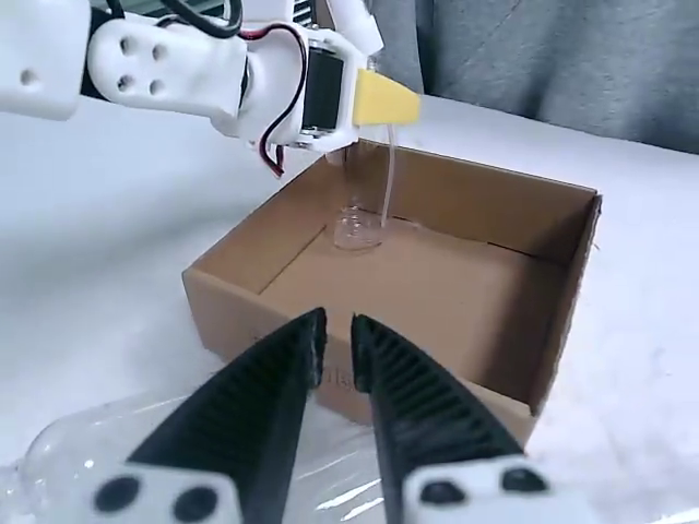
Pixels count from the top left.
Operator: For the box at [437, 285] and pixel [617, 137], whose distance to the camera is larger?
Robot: Pixel [617, 137]
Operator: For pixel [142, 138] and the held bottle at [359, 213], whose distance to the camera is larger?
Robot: Pixel [142, 138]
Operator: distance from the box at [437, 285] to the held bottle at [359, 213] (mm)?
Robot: 80 mm
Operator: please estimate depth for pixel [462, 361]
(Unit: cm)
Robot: 25 cm
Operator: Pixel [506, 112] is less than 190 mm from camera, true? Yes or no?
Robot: No
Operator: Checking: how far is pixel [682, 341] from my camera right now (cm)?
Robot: 26 cm
